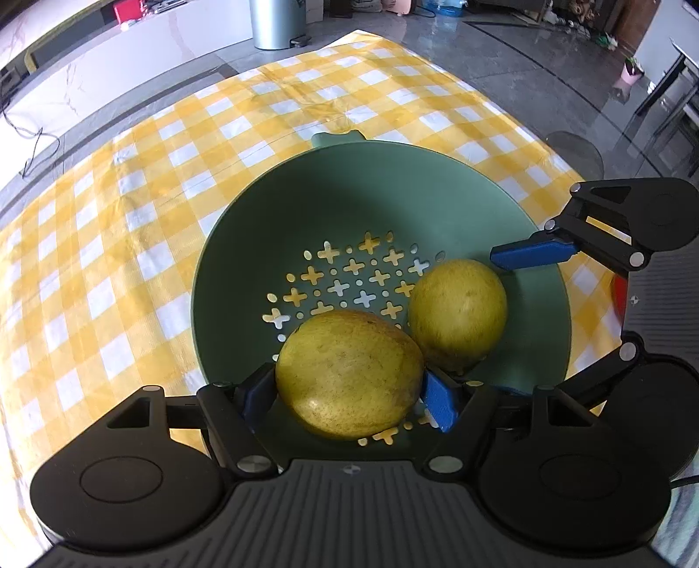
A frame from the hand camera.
The range from the camera to the bigger fruit at 350,375 is 11.7 cm.
The metal bin at 276,21 is at a depth of 99.9 cm.
The z-distance from the camera to the yellow-and-white checked cloth at 108,263 is 23.1 cm.
From the viewpoint, the point at 192,223 is farther than the rounder fruit at 456,309 by approximately 9.7 cm.
The front-to-back separation from the green colander at 245,245 back to the point at 231,170 is 9.2 cm.
